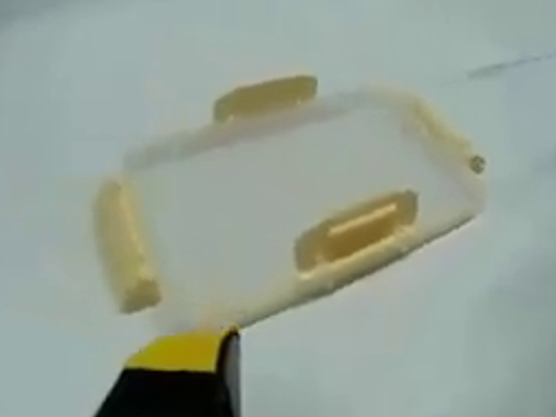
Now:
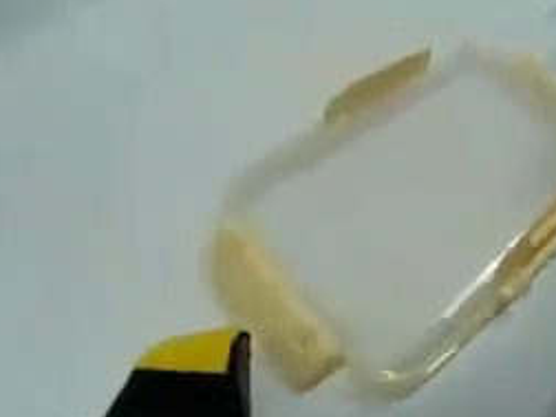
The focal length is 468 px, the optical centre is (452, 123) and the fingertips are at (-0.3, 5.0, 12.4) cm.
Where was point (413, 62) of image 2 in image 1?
[298, 85]
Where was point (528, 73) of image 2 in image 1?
[415, 114]
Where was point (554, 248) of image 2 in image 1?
[384, 256]
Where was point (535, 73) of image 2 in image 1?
[421, 115]
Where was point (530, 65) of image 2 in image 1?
[418, 107]
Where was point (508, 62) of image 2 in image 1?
[402, 104]
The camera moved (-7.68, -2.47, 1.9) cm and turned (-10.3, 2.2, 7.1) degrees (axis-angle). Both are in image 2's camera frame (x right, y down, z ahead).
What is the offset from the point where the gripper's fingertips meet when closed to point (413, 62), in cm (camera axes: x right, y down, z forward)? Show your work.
In image 1: (298, 85)
Lens distortion: small
Without the rotation = (298, 85) rotated by (10.3, -2.2, -7.1) degrees = (264, 19)
Parallax in x = 264 - 413 = -149 px
Pixels from centre = 264 - 452 = -188 px
Depth = (focal length · move right - pixels from centre · move ahead) / parallax = (468 · (-7.68) - (-188) · 1.9) / (-149) = (-3594.24 - (-357.2)) / (-149) = -3237.04 / (-149) = 21.7 cm
Right of the camera = (x - centre x) · depth / focal length = (413 - 452) · 21.7 / 468 = -1.8 cm
Down from the camera = (y - centre y) · depth / focal length = (62 - 123) · 21.7 / 468 = -2.8 cm
From the fingertips = (right, down, depth) - fingertips = (-1.8, -2.8, 21.7) - (-0.3, 5.0, 12.4) = (-1.5, -7.8, 9.3) cm
Between the fingers? no
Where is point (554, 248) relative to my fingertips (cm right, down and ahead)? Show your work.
In image 1: (384, 256)
Lens distortion: small
Without the rotation = (384, 256) rotated by (10.3, -2.2, -7.1) degrees = (380, 177)
Parallax in x = 380 - 554 = -174 px
Pixels from centre = 380 - 452 = -72 px
Depth = (focal length · move right - pixels from centre · move ahead) / parallax = (468 · (-7.68) - (-72) · 1.9) / (-174) = (-3594.24 - (-136.8)) / (-174) = -3457.44 / (-174) = 19.9 cm
Right of the camera ≈ 4.5 cm
Down from the camera ≈ 5.5 cm
From the fingertips = (right, down, depth) - fingertips = (4.5, 5.5, 19.9) - (-0.3, 5.0, 12.4) = (4.8, 0.5, 7.5) cm
Between the fingers? no
